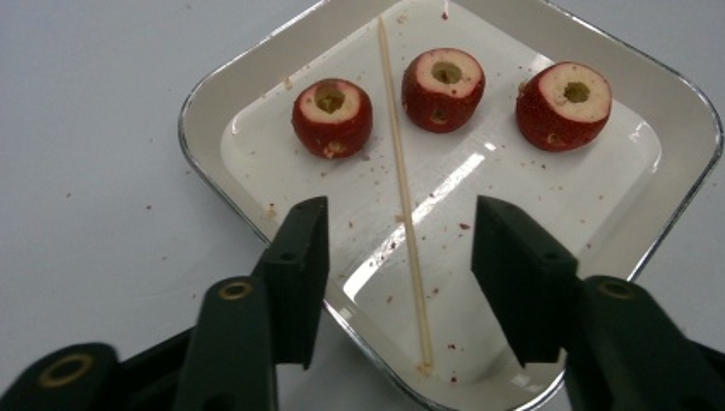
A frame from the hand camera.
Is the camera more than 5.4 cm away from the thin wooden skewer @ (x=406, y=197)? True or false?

True

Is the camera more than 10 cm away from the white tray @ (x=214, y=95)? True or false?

True

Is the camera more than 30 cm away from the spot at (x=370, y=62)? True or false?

False

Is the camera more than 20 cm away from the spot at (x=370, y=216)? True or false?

False

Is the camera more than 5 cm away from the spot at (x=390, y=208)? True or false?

True

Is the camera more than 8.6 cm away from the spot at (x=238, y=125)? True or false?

True

